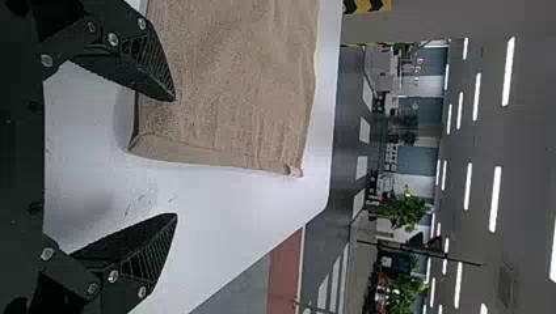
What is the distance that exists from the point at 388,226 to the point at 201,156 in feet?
30.418

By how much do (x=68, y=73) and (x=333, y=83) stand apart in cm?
56.3

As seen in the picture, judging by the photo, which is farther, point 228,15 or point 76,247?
point 228,15

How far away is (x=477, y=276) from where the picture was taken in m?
5.871

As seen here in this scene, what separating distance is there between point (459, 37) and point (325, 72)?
253.5 centimetres

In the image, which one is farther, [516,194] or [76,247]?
[516,194]

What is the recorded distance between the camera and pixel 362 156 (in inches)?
282.93

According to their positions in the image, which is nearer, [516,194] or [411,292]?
[516,194]

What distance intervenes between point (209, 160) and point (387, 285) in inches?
481.22

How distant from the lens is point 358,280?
781.8 cm

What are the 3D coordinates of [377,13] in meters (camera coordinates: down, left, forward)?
(-1.103, -0.733, 2.189)

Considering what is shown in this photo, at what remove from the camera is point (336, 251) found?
5.119 meters

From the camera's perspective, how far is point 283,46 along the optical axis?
1.217 ft

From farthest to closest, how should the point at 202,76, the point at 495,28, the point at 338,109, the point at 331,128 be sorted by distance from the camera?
the point at 338,109 → the point at 495,28 → the point at 331,128 → the point at 202,76

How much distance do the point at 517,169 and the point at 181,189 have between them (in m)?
5.789

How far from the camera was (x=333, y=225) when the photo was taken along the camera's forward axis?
4.732 metres

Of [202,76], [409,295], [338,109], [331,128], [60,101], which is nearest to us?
[60,101]

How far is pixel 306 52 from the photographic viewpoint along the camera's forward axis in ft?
1.429

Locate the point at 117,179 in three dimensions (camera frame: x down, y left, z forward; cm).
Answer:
(1.6, 11.1, 19.1)

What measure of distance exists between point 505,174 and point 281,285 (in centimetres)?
464.2

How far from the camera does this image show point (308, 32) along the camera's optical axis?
44.1 centimetres

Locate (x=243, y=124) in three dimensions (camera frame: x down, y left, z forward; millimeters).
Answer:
(-33, 42, 306)

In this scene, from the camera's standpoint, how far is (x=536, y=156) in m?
3.929
